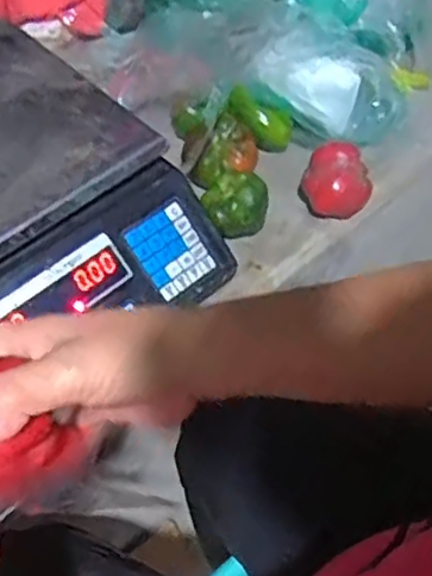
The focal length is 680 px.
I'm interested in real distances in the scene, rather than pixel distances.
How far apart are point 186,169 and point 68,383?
0.459 metres

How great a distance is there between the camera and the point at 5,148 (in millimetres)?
606

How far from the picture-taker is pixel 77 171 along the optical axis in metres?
0.586

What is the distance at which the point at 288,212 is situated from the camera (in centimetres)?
70.1

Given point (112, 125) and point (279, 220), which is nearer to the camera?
point (112, 125)

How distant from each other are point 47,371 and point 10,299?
272mm

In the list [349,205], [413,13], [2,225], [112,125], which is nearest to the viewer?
[2,225]

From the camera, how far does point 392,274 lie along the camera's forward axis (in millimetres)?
325

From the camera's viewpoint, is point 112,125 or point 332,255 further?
point 332,255

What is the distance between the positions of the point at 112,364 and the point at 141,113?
0.525 meters

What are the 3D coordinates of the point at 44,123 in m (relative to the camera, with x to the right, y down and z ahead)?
(-0.137, -0.129, 0.619)

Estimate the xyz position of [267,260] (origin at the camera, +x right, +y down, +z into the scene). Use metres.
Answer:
(0.051, -0.025, 0.681)

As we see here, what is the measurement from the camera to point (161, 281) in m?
0.606

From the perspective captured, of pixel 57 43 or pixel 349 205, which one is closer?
pixel 349 205

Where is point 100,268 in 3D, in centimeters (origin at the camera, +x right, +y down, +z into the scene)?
(-9.2, -1.2, 58.5)

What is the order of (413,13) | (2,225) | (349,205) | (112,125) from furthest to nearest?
(413,13)
(349,205)
(112,125)
(2,225)

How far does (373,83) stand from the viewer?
79.2 centimetres

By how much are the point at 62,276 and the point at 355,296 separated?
12.05 inches

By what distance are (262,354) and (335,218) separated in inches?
15.04

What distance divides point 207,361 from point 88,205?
0.904 feet

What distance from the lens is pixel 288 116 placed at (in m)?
0.718

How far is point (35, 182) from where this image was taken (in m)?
0.585

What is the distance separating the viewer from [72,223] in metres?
0.577
